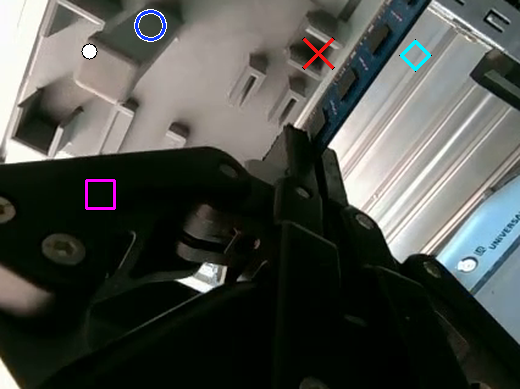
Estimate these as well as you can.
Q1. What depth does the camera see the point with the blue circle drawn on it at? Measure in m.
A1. About 0.327 m

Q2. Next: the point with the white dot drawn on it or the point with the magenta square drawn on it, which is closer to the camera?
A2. The point with the magenta square drawn on it

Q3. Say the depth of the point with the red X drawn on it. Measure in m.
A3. About 0.358 m

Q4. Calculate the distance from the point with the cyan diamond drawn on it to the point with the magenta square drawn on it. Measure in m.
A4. About 0.345 m

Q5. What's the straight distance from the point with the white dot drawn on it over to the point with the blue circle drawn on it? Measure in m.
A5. About 0.093 m

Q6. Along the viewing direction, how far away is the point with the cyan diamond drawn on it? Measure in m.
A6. About 0.380 m

